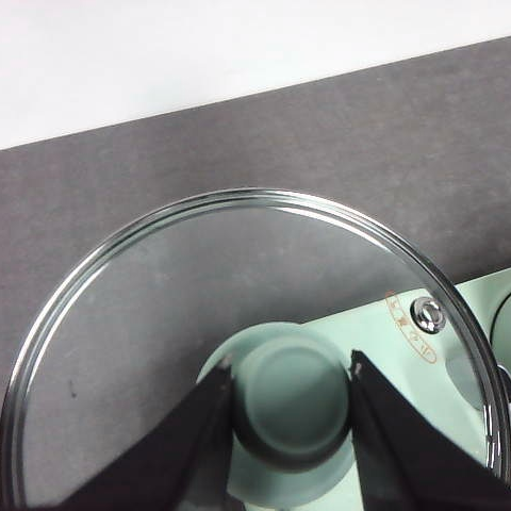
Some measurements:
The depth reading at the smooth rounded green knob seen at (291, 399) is 4.1 inches.
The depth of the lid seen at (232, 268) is 16.1 inches.
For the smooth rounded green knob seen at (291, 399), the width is 1.0 inches.
